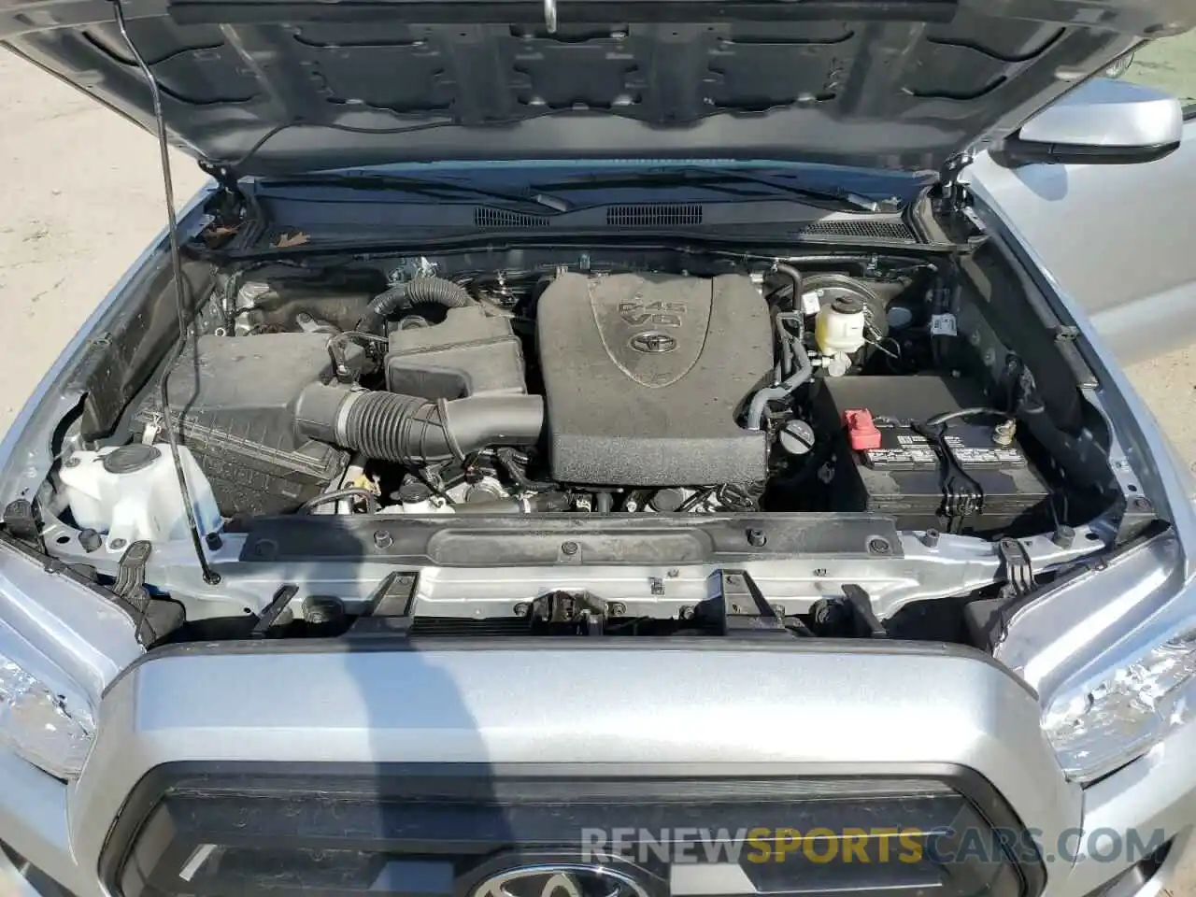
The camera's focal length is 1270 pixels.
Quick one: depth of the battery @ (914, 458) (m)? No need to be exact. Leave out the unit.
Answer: 1.7
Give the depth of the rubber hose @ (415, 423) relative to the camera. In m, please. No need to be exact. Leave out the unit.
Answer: 1.7
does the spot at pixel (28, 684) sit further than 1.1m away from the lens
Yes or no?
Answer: Yes
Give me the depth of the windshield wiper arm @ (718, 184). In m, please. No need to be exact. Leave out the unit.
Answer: 2.1
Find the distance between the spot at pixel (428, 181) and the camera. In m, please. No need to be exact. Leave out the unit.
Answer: 2.1
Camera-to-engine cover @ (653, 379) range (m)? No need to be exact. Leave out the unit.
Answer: 1.8
